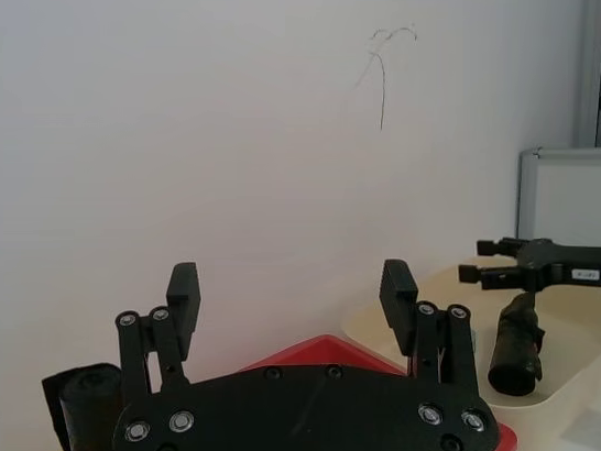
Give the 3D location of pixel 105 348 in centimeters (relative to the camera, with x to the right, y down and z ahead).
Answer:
(-20.8, 13.1, 45.2)

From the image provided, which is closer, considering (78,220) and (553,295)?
(78,220)

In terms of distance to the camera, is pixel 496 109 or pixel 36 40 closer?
pixel 36 40

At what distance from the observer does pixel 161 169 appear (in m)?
0.466

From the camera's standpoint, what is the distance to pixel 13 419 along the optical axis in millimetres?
407

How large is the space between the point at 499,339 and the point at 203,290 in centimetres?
37.9

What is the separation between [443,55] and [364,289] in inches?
16.25

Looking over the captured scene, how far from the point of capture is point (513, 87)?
886mm

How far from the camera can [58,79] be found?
396mm

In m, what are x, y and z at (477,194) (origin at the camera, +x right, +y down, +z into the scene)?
(0.344, -0.061, 0.858)

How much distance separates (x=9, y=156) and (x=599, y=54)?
1.213 meters

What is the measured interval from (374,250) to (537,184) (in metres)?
0.461

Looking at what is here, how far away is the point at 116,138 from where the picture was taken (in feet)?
1.423

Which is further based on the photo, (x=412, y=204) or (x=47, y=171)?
(x=412, y=204)

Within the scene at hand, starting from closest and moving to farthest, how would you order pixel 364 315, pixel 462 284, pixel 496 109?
pixel 364 315 → pixel 462 284 → pixel 496 109

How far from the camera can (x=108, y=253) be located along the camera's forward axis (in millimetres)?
442

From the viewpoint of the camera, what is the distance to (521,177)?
948 millimetres

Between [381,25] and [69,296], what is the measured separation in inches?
21.61

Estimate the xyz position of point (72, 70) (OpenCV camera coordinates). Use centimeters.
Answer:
(-21.5, -14.6, 40.2)

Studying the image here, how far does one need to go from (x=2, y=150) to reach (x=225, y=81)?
0.782 ft

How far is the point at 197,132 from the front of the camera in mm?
486

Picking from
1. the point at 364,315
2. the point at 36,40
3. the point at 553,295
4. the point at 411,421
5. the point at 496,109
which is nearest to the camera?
the point at 411,421

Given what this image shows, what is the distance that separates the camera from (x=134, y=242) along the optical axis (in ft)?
1.501
